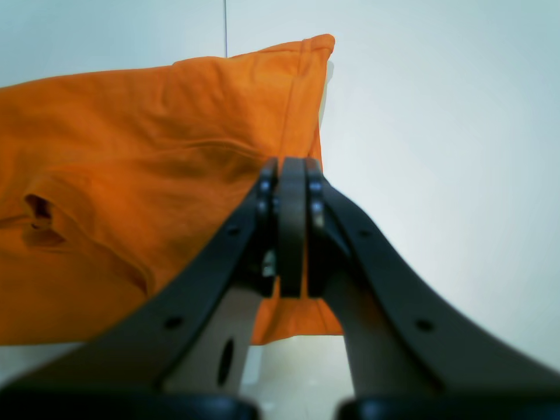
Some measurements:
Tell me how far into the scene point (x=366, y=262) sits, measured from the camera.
7.1 centimeters.
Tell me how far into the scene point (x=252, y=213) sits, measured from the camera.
8.9 centimeters.
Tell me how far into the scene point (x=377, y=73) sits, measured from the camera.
22.5 centimeters.
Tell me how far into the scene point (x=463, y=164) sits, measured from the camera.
21.6 centimeters.
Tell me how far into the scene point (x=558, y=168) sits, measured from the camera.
21.2 centimeters.
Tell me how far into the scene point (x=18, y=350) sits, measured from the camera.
22.5 centimeters.
